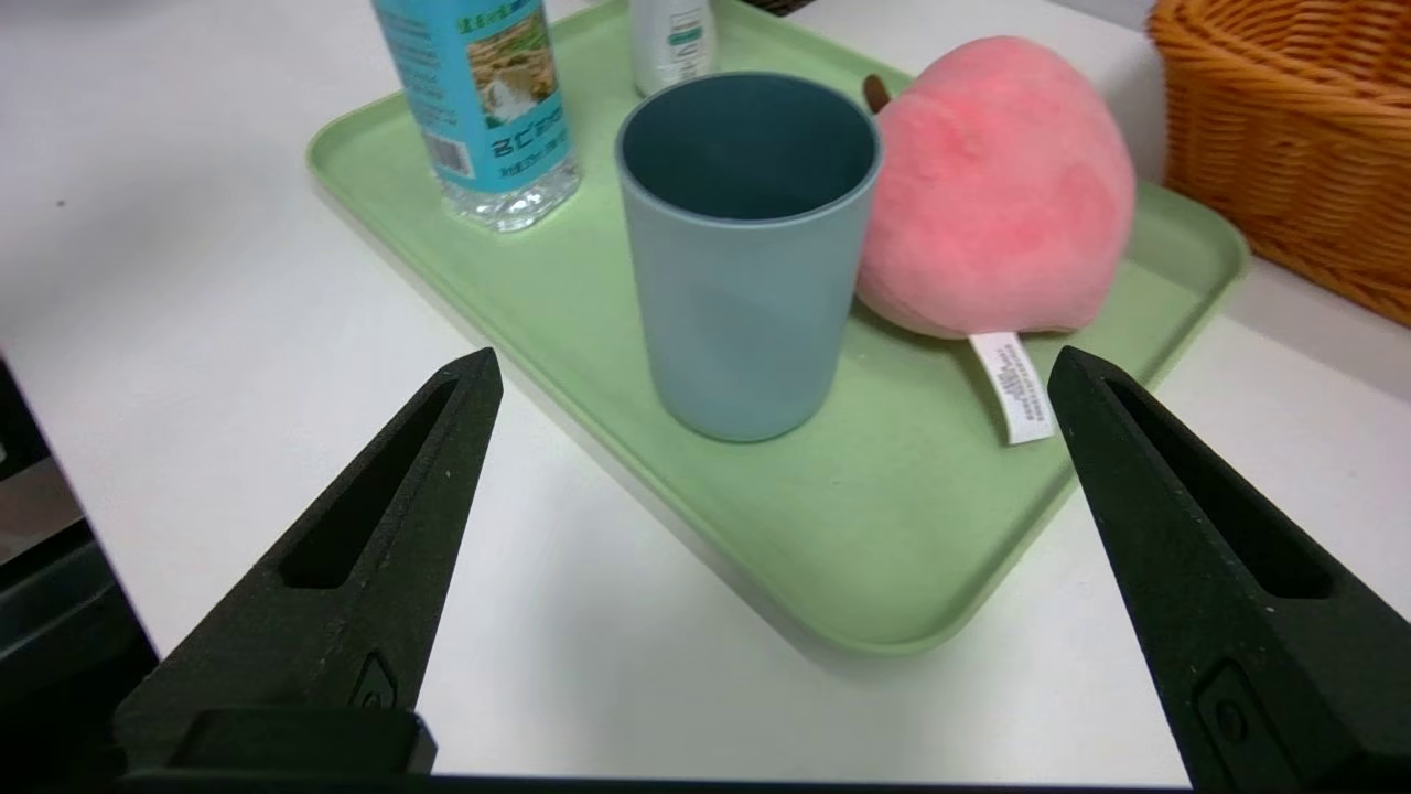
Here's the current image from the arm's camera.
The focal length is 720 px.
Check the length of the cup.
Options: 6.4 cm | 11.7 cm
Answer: 11.7 cm
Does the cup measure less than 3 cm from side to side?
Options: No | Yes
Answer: No
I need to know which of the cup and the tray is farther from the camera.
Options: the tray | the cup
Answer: the tray
